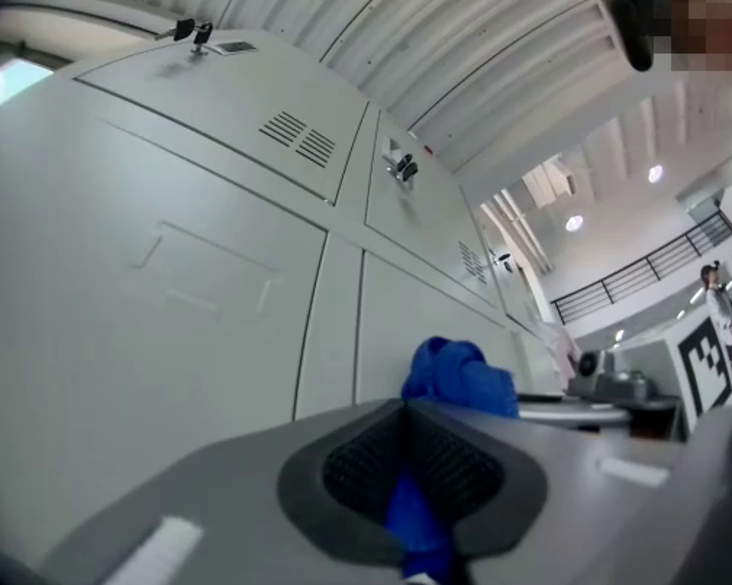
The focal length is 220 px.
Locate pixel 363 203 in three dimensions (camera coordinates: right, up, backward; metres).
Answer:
(-0.004, 0.083, -0.195)

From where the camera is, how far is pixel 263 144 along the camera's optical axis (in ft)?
0.480

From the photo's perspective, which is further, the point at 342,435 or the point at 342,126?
the point at 342,126

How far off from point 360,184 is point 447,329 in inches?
6.53

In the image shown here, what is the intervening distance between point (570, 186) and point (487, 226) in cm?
501.8

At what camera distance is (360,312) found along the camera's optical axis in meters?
0.139

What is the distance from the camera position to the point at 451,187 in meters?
0.461

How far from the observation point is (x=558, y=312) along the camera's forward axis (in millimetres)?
4727

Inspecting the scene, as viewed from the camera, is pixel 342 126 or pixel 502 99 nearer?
pixel 342 126

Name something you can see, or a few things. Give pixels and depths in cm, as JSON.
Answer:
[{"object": "cloth", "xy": [457, 374], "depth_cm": 9.2}]

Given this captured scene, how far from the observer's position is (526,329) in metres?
0.371

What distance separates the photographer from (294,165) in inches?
6.26

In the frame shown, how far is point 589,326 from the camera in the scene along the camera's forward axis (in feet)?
13.070

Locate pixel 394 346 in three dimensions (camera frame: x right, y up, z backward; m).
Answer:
(0.019, -0.037, -0.144)

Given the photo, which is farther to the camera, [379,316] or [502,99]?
[502,99]

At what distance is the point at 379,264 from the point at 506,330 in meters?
0.254

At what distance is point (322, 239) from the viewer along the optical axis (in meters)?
0.145

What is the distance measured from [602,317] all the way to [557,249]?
2.307 metres
